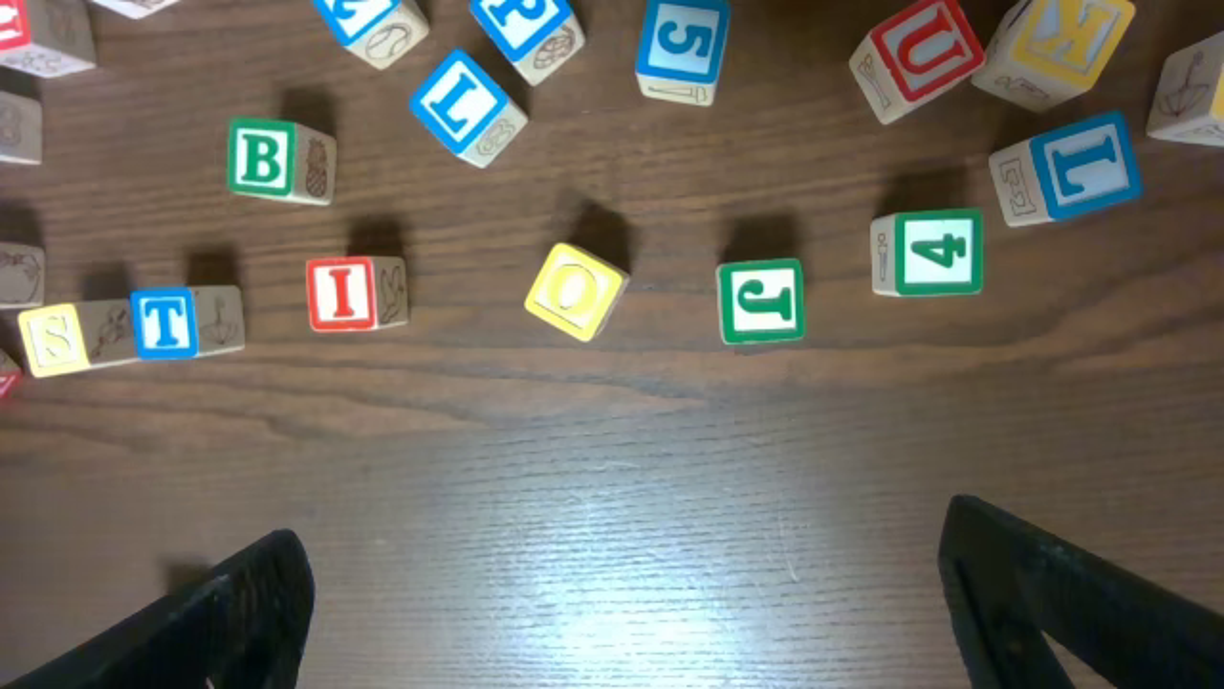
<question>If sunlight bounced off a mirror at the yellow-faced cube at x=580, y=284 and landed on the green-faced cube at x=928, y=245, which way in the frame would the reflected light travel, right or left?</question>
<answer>Right.</answer>
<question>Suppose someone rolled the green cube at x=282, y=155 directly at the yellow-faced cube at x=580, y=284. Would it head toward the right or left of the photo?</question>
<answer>Right.</answer>
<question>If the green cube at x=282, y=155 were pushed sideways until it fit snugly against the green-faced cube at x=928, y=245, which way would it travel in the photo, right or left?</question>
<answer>Right.</answer>
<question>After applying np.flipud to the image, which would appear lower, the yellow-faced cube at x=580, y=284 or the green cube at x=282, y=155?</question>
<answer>The green cube.</answer>
